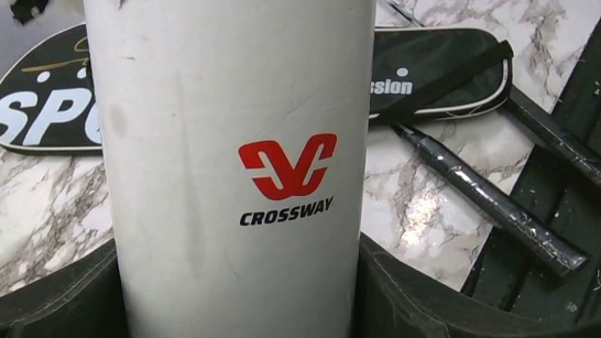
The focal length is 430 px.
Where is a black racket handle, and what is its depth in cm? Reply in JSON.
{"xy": [554, 251], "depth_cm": 32.1}
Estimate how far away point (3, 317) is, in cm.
7.2
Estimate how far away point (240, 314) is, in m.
0.090
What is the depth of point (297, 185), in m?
0.085
